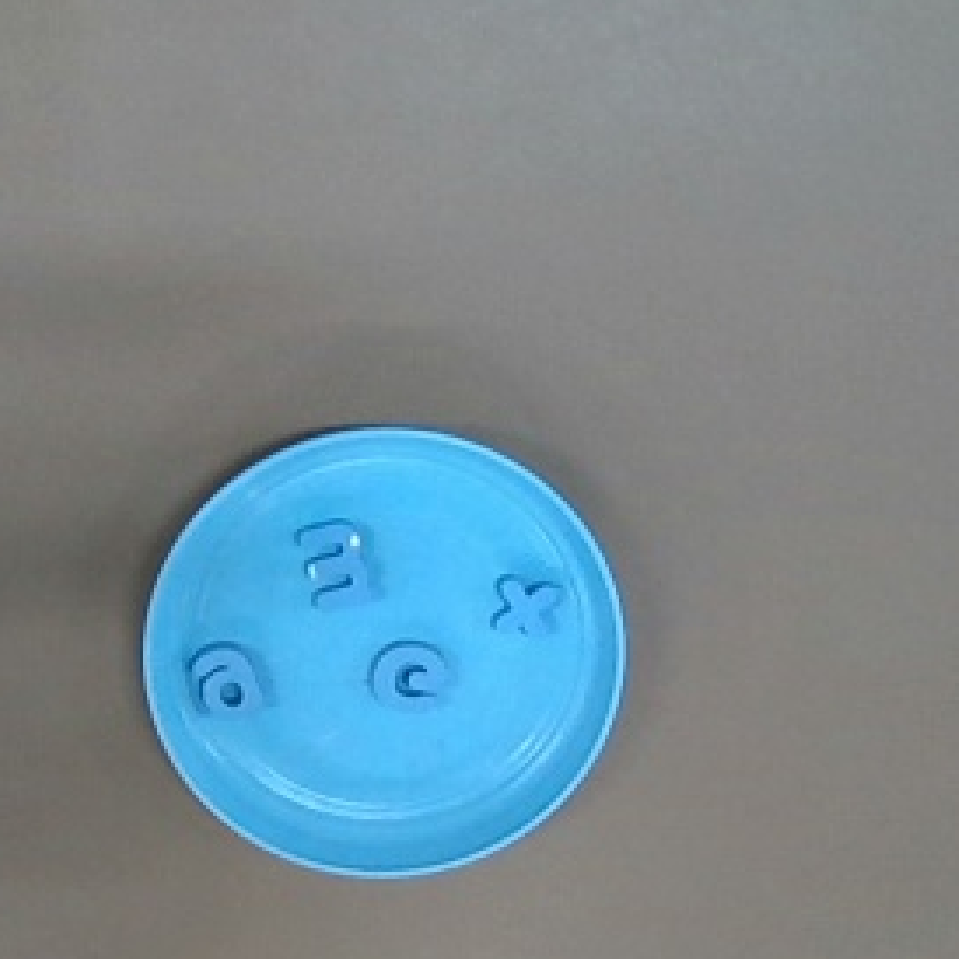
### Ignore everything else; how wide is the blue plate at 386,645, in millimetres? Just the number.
197

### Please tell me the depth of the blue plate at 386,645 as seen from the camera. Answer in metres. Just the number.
0.575

